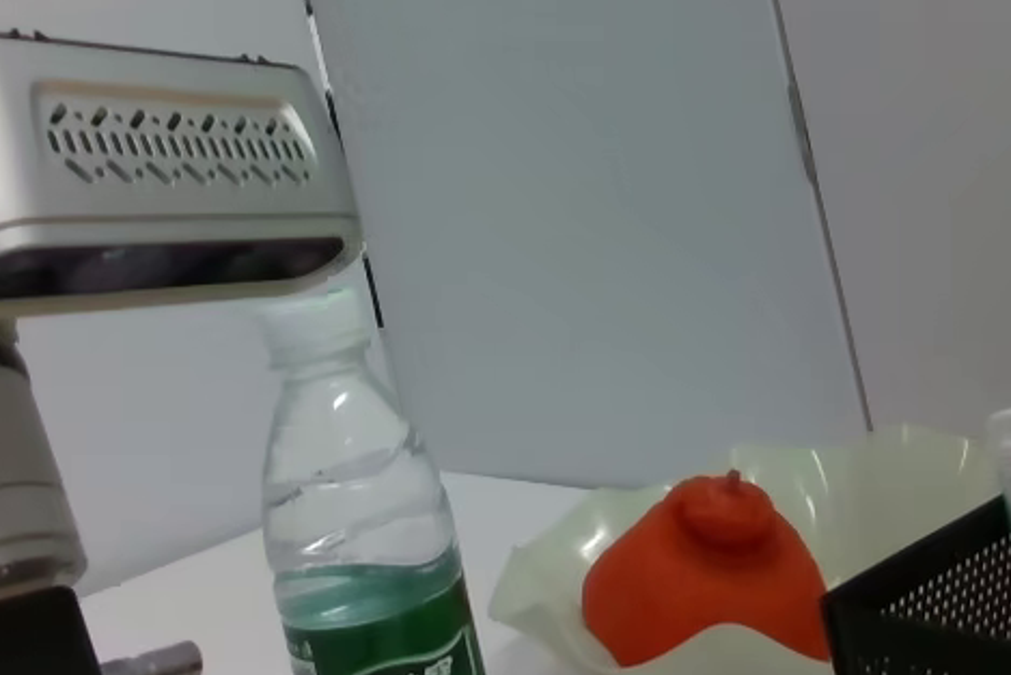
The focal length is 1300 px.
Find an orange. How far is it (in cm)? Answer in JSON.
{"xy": [701, 585], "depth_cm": 45.7}
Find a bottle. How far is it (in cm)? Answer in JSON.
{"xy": [348, 525], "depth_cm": 40.2}
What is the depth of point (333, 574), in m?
0.399
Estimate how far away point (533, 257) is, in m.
0.804
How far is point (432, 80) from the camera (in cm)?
85.2
